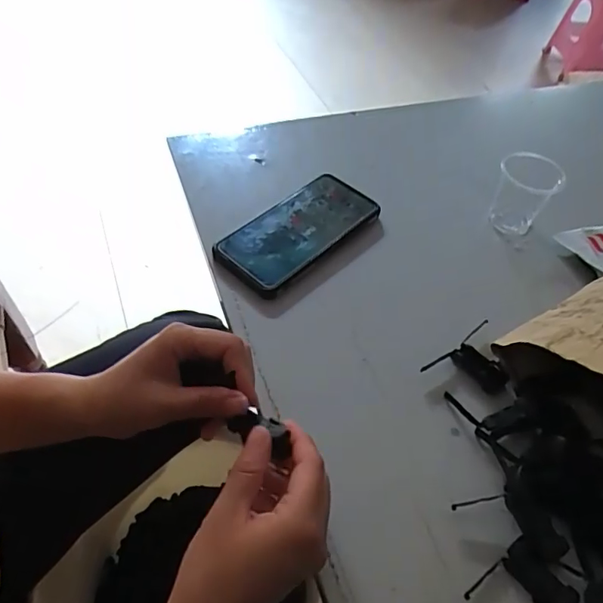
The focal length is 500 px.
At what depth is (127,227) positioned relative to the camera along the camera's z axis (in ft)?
3.305

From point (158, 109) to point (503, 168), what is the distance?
1.558ft

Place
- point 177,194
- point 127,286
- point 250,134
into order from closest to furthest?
point 250,134
point 177,194
point 127,286

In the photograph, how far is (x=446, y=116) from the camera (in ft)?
2.354

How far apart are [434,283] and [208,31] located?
326 mm

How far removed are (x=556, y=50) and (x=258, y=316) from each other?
2211 mm

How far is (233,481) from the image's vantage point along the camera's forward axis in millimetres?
279

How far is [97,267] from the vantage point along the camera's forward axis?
1.133m

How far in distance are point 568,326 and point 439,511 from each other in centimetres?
17.4

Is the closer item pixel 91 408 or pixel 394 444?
pixel 91 408

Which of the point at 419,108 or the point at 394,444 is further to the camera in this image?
the point at 419,108

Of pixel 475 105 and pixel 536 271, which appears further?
pixel 475 105

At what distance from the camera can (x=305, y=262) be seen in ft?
1.519

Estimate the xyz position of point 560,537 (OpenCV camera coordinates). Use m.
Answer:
(0.168, 0.153, 0.323)

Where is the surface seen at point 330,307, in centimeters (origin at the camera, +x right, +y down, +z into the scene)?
(2.7, 0.5, 45.6)

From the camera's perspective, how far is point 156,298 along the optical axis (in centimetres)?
113.8

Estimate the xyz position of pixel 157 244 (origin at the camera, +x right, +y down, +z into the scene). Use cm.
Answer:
(-29.2, -11.6, 100.7)

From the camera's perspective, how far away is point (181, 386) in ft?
1.046

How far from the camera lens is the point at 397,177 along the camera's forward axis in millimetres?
843

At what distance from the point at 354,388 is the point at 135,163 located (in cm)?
62.3

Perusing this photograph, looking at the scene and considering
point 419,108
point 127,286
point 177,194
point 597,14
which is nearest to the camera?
point 419,108

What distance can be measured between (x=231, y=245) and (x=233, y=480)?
244 mm

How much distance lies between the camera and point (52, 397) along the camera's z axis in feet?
1.061
